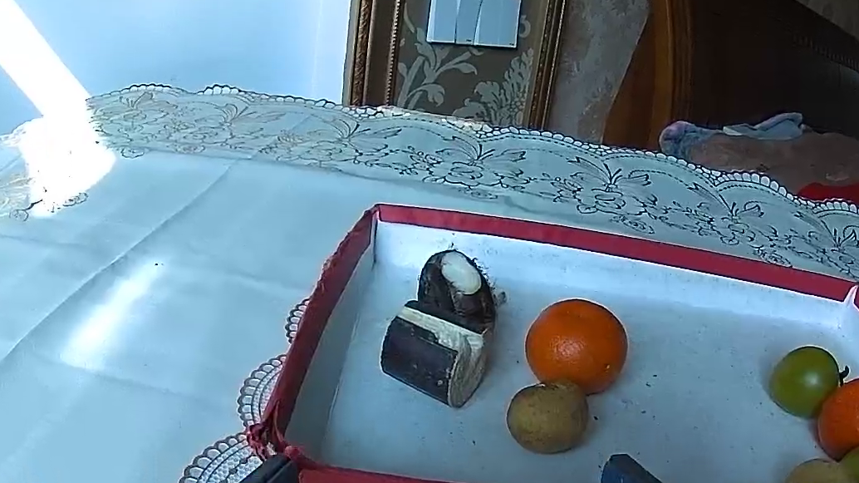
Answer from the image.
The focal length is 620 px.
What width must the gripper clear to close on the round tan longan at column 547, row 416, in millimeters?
31 millimeters.

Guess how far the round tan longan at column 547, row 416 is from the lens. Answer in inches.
9 inches.

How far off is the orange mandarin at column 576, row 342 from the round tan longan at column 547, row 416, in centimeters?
4 centimeters.

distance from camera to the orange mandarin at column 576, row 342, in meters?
0.25 meters.

